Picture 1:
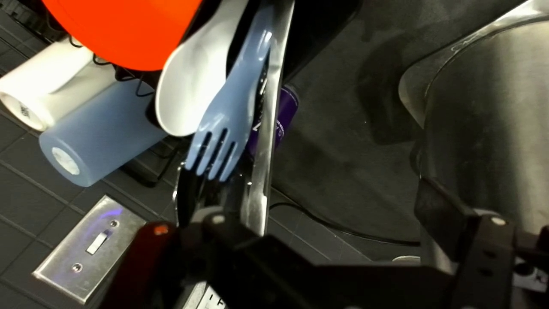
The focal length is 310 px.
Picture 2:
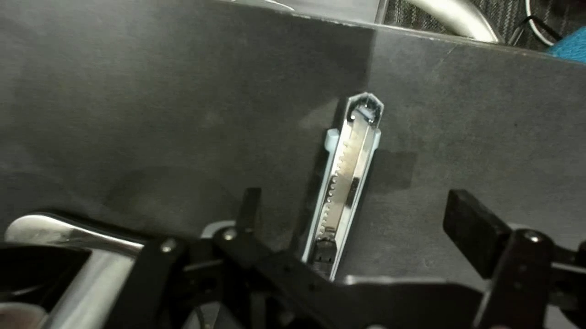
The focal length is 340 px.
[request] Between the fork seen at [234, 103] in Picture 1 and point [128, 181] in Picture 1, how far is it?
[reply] Best guess: 12.7 in.
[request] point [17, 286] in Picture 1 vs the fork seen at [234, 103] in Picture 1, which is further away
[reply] Probably point [17, 286] in Picture 1.
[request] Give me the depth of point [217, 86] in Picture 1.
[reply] Roughly 6.7 in.
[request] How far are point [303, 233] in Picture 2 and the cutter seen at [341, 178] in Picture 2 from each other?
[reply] It comes to 2.5 in.
